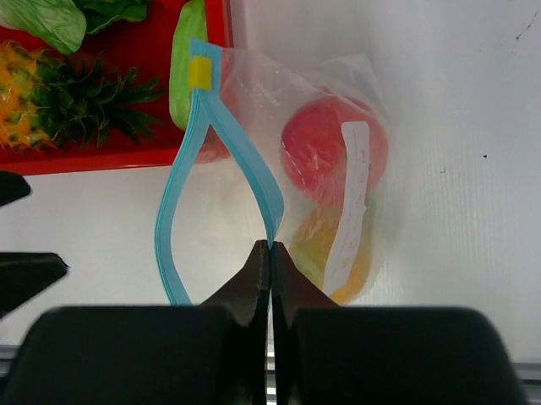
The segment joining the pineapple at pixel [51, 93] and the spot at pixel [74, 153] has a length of 55 mm.
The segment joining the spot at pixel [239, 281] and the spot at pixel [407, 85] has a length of 273 mm.
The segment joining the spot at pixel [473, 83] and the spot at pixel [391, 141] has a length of 83 mm.
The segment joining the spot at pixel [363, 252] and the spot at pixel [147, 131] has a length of 241 mm.
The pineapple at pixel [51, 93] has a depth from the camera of 290 mm.
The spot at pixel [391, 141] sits 309 mm from the camera.
